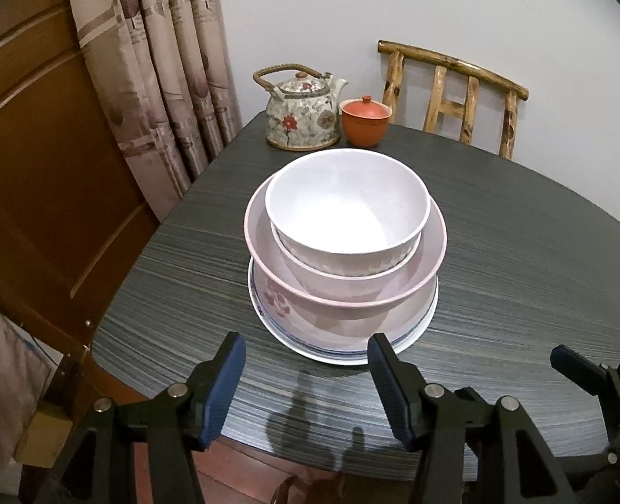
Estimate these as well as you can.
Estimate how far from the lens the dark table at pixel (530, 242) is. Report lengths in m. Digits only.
0.313
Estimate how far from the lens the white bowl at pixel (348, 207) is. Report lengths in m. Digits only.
0.227
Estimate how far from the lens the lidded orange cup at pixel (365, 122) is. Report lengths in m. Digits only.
0.385
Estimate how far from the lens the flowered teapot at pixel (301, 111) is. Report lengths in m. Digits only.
0.380
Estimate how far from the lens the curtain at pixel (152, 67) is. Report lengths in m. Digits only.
0.486
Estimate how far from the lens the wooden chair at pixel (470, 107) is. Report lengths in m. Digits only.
0.508
